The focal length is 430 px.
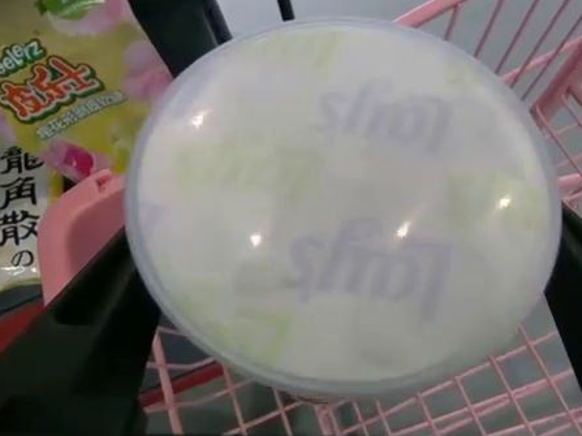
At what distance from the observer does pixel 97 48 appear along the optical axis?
11.64 inches

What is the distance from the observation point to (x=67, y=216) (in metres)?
0.174

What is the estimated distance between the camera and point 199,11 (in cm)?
51.7

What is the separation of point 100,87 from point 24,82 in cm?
5.1

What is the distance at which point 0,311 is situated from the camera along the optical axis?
41.1cm

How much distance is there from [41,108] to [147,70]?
90mm

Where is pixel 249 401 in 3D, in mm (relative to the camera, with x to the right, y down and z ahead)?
(-77, 349, 809)

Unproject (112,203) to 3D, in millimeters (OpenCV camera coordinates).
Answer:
(-72, -5, 177)

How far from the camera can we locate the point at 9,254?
408 mm

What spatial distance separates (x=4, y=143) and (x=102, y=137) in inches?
6.64

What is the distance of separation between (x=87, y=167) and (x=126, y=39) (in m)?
0.131

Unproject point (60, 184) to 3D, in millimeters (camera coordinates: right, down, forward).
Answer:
(-228, -33, 436)

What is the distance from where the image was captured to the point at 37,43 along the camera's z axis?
0.294 meters

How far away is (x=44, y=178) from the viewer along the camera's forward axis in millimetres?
429

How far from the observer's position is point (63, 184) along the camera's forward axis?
0.440m

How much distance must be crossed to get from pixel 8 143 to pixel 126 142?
0.178 m

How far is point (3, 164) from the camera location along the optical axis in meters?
0.442
